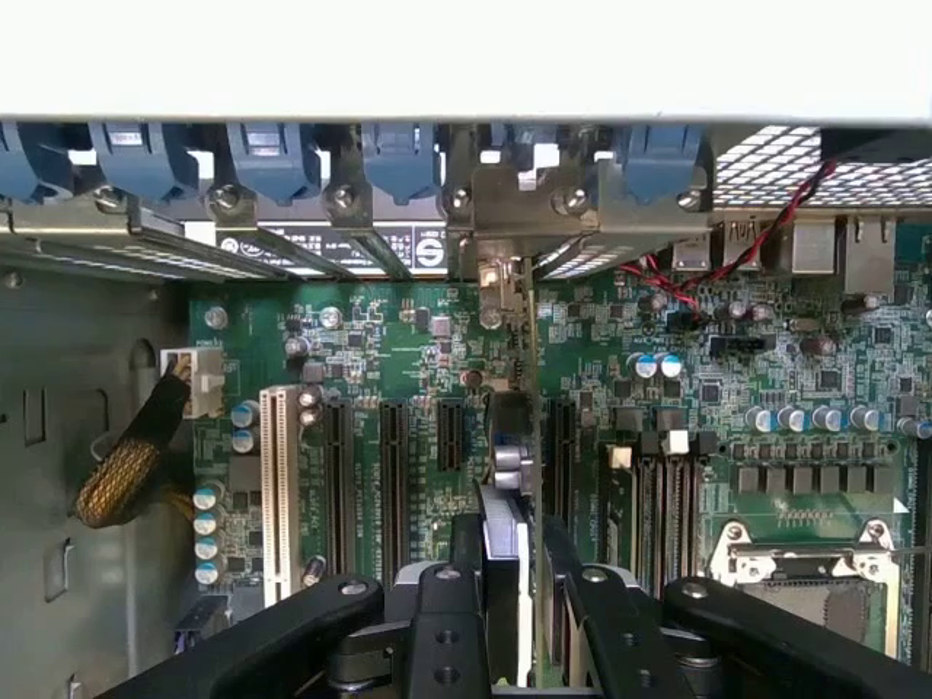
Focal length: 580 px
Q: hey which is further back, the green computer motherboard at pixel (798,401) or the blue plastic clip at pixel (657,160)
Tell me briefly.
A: The green computer motherboard is deeper.
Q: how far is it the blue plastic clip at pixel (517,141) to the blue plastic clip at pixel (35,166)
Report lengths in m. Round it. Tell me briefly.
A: Just about 0.08m.
